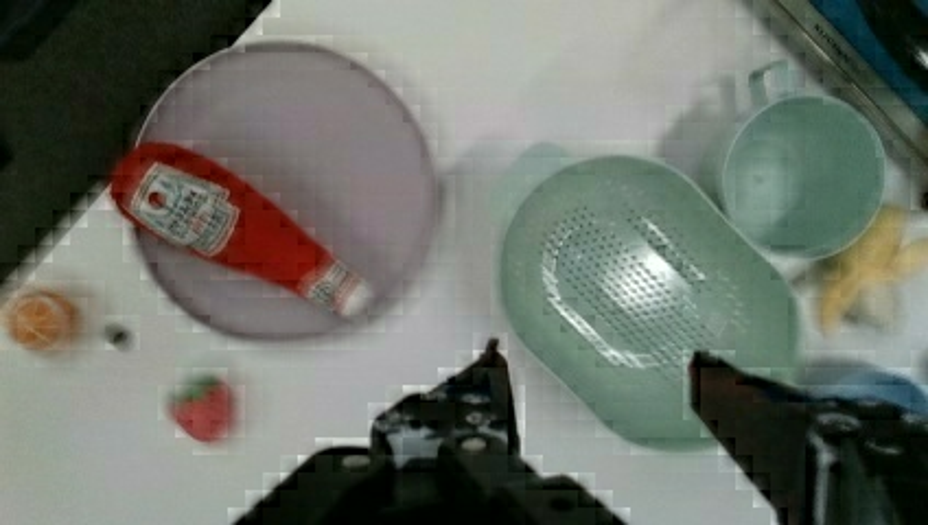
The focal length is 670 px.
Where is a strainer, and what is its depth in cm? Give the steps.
Location: (646, 289)
Edges: (558, 378), (724, 222)
Size in the image = sqrt((724 - 558)^2 + (378 - 222)^2) = 228 px
True size ≈ 17.9 cm
Depth = focal length * true size / size in the image = 670 * 17.9 / 228 = 52.6 cm
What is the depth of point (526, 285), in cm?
54.8
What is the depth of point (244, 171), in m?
0.56
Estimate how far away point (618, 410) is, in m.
0.54
